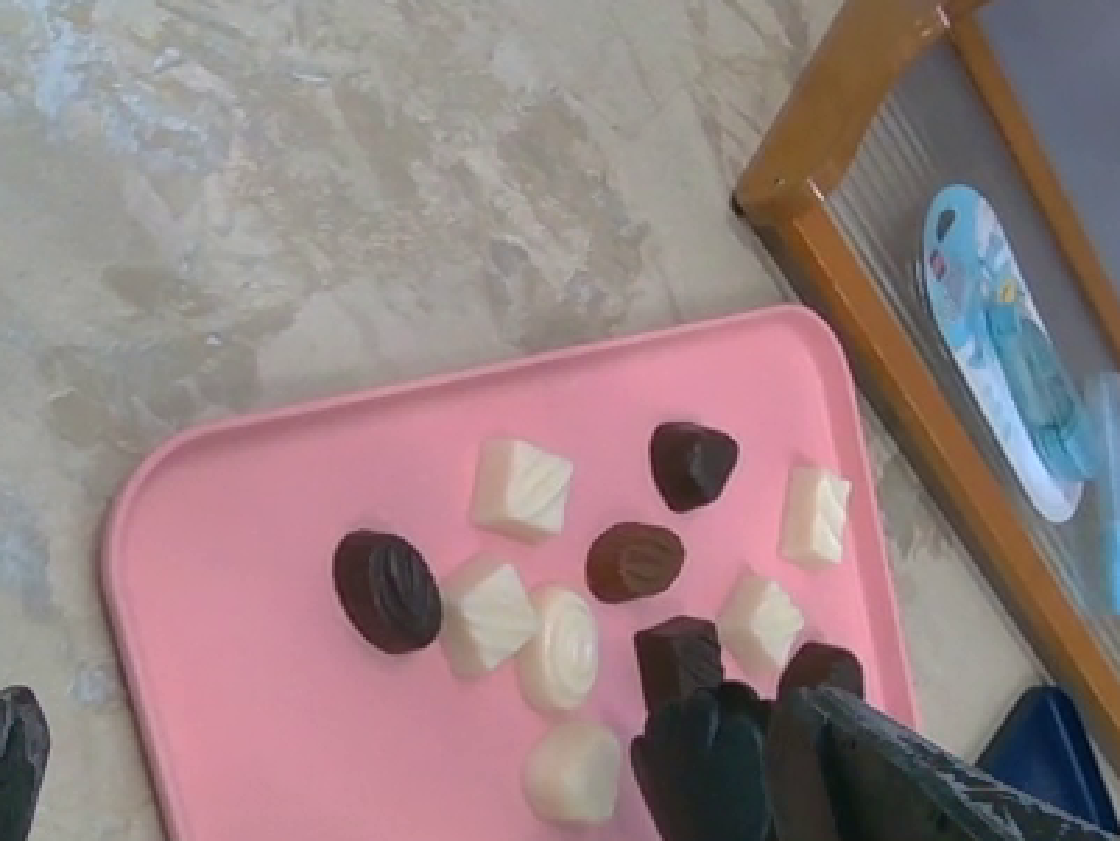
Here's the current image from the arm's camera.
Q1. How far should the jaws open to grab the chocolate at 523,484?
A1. 1.1 inches

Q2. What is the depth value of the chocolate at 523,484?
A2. 13.7 inches

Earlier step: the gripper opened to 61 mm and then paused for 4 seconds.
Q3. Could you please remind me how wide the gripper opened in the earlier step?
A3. The gripper opened to 61 mm.

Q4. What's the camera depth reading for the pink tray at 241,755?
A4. 11.9 inches

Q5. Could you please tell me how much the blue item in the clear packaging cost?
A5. Sorry, the photo can't show that.

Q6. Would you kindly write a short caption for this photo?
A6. Dark and white chocolates sit on a pink tray as a black gripper reaches in.

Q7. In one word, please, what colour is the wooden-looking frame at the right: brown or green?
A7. Brown

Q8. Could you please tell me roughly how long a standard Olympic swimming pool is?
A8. A standard Olympic swimming pool is 50 metres long.

